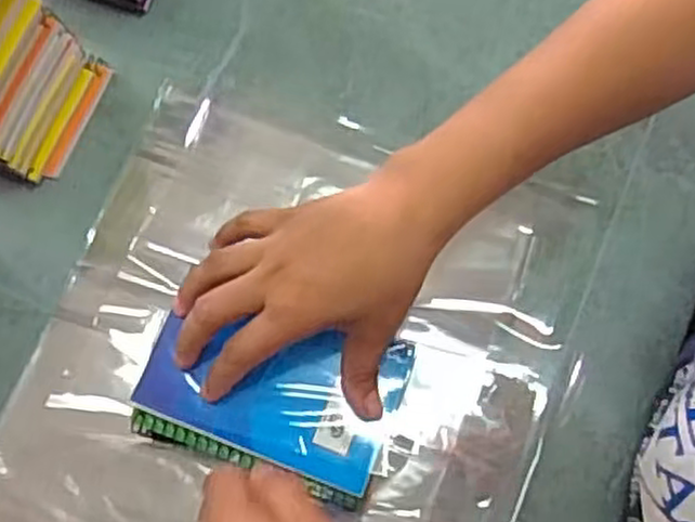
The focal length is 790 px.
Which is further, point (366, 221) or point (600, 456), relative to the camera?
point (600, 456)

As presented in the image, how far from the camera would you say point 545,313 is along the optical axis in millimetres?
487

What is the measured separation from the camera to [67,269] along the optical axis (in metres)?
0.50

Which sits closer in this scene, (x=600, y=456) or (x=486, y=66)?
(x=600, y=456)

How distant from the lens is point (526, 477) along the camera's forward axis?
0.47 m

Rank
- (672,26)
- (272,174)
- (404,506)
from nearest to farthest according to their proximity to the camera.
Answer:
(672,26) → (404,506) → (272,174)

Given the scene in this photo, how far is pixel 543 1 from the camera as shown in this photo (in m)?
0.54

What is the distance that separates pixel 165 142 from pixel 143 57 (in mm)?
66

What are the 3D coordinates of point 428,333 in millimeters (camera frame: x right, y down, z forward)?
(49, 44, 482)

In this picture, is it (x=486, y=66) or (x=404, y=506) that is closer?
(x=404, y=506)

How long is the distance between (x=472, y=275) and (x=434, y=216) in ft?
0.49

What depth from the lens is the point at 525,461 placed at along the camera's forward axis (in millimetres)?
471

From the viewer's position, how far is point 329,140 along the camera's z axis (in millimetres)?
513

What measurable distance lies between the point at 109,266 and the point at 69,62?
5.05 inches

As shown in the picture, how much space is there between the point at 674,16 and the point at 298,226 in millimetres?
194

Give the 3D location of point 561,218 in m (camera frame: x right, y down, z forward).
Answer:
(0.135, -0.027, 0.498)

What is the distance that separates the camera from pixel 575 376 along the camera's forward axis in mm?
479

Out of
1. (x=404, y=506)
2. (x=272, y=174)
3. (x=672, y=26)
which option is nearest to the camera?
(x=672, y=26)

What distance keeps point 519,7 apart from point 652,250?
0.19 meters

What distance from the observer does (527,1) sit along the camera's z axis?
1.769ft

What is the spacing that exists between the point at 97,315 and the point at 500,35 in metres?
0.32

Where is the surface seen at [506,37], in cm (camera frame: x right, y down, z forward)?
(10.7, -15.0, 53.0)

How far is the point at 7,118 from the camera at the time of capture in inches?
17.97
